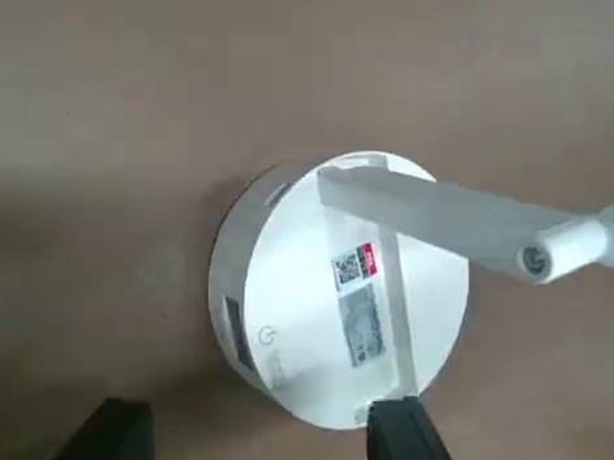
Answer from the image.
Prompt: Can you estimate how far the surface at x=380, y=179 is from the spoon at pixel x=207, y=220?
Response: no spoon in view

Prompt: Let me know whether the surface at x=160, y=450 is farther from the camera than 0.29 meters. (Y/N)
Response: N

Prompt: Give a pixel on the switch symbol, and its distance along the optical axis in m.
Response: x=269, y=338, 0.185 meters

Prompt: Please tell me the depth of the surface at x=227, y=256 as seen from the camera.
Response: ~0.197 meters

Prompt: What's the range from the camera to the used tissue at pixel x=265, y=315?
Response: no used tissue in this image

